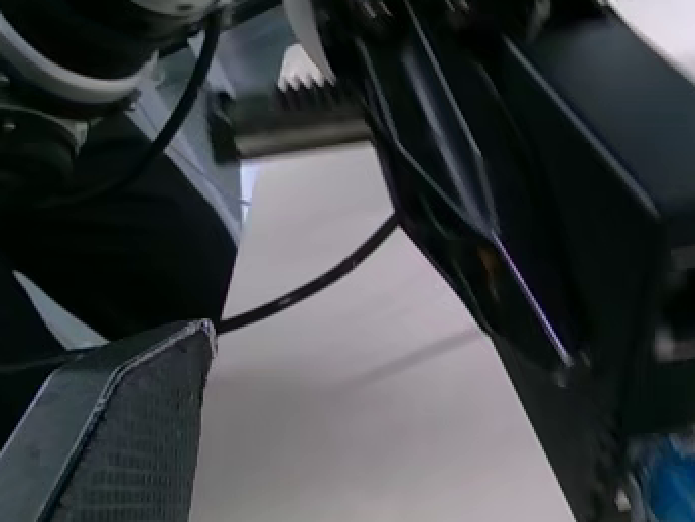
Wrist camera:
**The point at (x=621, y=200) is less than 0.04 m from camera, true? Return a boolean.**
False

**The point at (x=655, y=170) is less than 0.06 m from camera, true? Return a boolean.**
False

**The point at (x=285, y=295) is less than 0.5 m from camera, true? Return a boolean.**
True

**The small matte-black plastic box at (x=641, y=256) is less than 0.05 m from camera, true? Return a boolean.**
False

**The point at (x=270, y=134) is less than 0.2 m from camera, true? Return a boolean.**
True

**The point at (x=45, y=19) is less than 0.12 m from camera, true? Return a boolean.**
False

